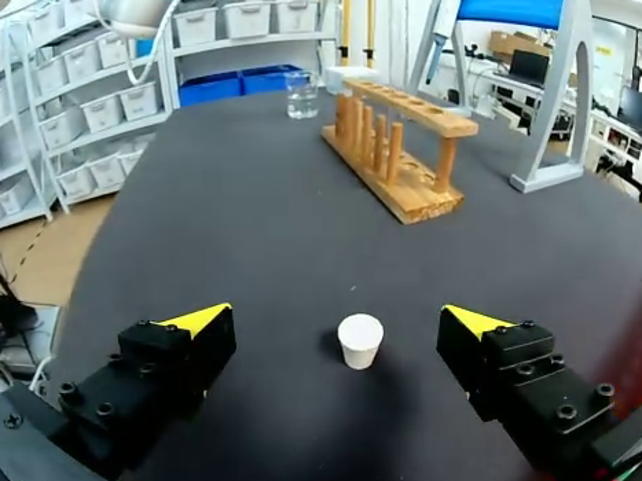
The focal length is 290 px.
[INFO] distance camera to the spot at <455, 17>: 32 cm
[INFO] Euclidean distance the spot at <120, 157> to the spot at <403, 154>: 202 cm
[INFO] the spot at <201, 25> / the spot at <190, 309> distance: 192 cm
